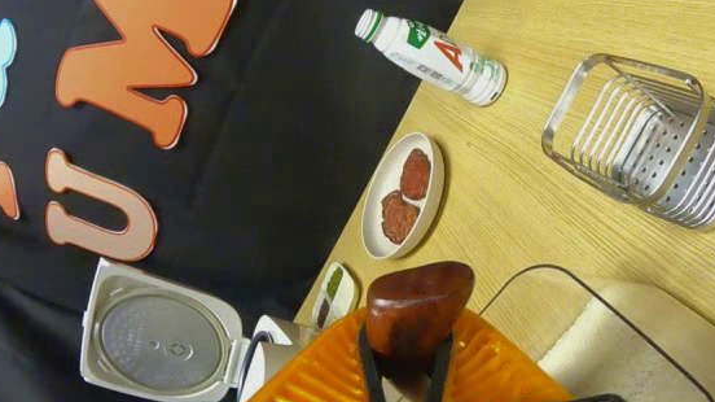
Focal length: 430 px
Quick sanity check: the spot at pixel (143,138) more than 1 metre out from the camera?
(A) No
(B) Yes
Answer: (A) No
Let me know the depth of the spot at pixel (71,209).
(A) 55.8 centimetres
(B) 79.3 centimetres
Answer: (B) 79.3 centimetres
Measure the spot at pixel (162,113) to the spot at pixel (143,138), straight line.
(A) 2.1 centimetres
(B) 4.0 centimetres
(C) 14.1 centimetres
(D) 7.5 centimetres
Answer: (D) 7.5 centimetres
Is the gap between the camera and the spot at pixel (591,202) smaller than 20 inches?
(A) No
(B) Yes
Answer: (B) Yes
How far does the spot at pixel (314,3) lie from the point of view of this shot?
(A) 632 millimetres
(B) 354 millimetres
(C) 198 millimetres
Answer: (A) 632 millimetres
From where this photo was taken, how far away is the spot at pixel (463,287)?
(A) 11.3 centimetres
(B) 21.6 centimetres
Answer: (A) 11.3 centimetres
